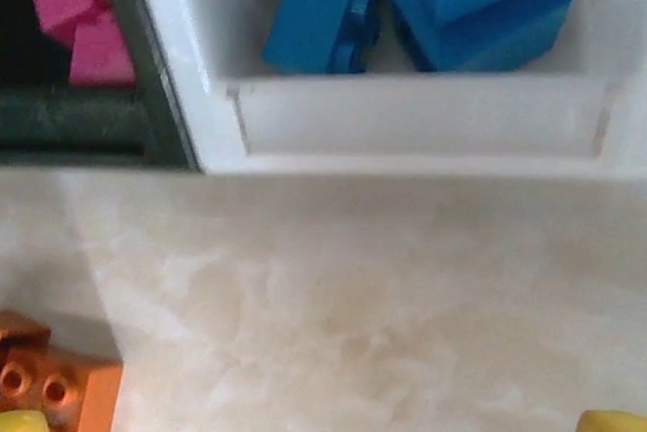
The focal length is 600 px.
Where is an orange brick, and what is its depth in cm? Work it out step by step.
Position in the image: (72, 388)
Edge pixels: (1, 396), (112, 418)
Span in the image = sqrt((112 - 1)^2 + (418 - 396)^2) = 113 px
Physical span ≈ 3.5 cm
Distance from the camera = focal length * physical span / span in the image = 600 * 3.5 / 113 = 18.6 cm
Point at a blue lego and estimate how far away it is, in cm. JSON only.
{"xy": [328, 17], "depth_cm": 16.7}
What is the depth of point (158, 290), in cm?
20.6
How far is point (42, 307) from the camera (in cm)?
21.5
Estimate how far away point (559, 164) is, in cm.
15.0
